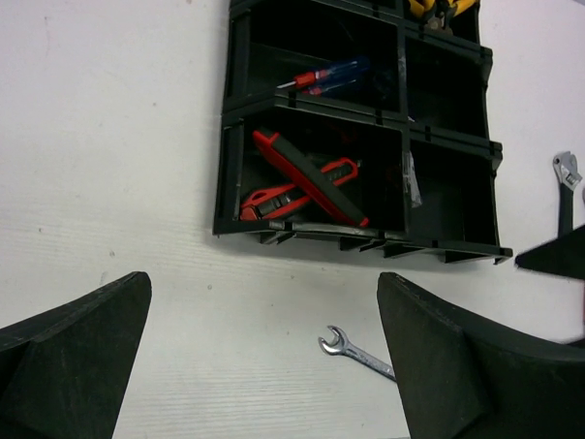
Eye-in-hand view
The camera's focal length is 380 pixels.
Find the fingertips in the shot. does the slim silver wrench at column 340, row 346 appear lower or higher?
The slim silver wrench at column 340, row 346 is lower in the shot.
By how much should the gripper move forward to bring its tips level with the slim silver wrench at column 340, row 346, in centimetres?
7.8 centimetres more.
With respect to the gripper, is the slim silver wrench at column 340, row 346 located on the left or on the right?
Hmm, right.
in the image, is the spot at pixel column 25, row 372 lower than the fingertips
Yes.
